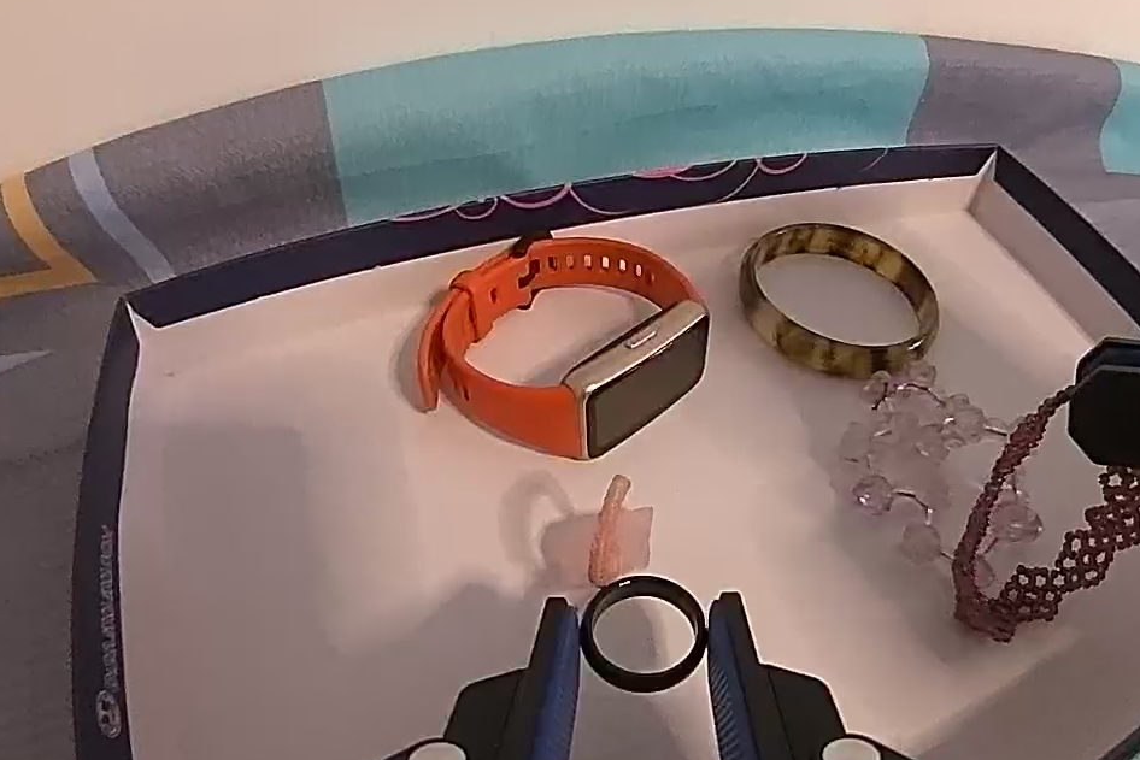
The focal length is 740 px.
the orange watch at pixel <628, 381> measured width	66 mm
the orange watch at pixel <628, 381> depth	163 mm
